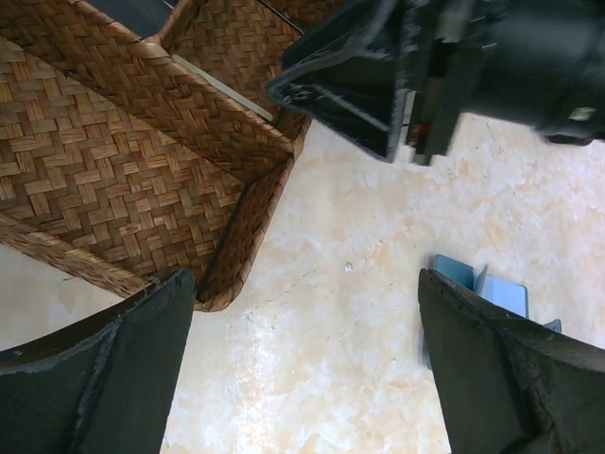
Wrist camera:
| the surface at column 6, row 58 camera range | 24.2 centimetres. |
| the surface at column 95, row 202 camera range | 25.2 centimetres. |
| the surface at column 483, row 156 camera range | 46.3 centimetres. |
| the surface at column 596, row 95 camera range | 14.2 centimetres. |
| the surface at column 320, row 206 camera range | 33.8 centimetres. |
